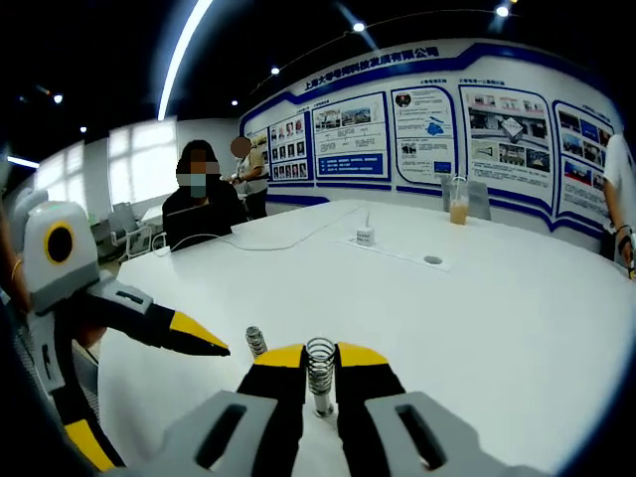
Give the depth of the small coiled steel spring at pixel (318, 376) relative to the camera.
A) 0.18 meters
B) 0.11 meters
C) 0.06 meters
B)
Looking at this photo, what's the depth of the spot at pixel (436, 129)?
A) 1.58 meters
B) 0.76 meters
A)
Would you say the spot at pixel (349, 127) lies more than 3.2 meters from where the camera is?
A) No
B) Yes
A)
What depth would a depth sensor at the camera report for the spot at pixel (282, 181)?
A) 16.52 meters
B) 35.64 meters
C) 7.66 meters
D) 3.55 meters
D)
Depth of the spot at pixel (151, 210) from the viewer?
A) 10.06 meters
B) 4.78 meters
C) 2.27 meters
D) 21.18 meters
C)
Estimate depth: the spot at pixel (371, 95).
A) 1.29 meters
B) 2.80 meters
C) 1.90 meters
C)
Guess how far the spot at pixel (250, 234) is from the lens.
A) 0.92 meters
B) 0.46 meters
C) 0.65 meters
C)
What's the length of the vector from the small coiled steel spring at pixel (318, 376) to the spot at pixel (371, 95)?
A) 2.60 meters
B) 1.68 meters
A)
